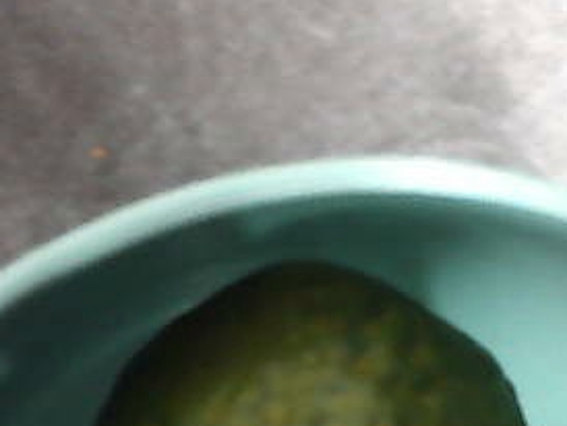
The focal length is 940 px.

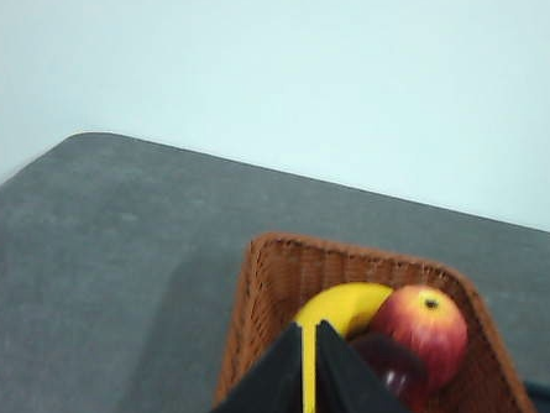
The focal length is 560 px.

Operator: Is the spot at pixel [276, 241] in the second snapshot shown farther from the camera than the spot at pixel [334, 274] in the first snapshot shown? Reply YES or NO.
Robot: YES.
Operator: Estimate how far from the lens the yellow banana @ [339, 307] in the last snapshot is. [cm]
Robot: About 42 cm.
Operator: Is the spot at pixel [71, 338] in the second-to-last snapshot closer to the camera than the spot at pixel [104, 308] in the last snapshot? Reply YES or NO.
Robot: YES.
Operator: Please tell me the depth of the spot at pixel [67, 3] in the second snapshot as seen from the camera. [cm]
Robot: About 70 cm.
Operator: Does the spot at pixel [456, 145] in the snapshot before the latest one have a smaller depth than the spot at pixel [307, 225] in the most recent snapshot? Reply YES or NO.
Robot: YES.
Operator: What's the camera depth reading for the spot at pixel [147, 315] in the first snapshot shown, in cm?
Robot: About 14 cm.
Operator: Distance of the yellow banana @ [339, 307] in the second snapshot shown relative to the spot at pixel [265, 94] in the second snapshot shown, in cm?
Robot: About 39 cm.
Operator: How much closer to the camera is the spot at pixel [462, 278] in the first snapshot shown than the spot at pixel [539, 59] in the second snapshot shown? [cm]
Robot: 54 cm.
